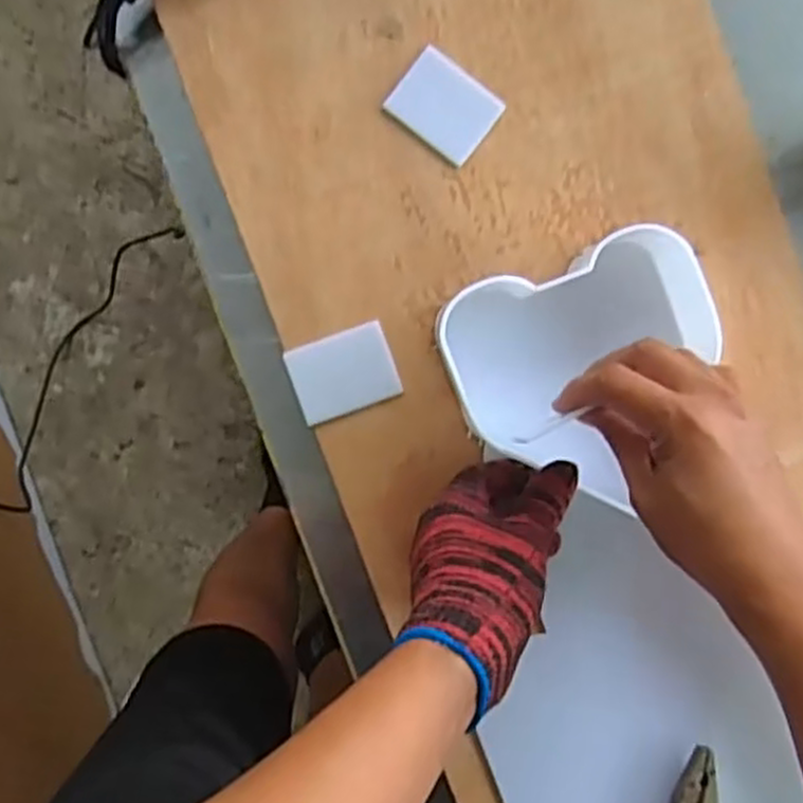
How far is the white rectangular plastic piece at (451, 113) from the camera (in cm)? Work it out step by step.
Opposite edges: (402, 75), (483, 140)
Actual size ≈ 6.6 cm
Apparent size = √((483 − 402)² + (140 − 75)²) = 104 px
Focal length ≈ 810 px
Distance from the camera = focal length × actual size ÷ apparent size = 810 × 6.6 ÷ 104 = 51.4 cm
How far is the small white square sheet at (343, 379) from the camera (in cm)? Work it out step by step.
Opposite edges: (294, 391), (392, 355)
Actual size ≈ 6.7 cm
Apparent size = √((392 − 294)² + (391 − 355)²) = 104 px
Distance from the camera = focal length × actual size ÷ apparent size = 810 × 6.7 ÷ 104 = 52.2 cm
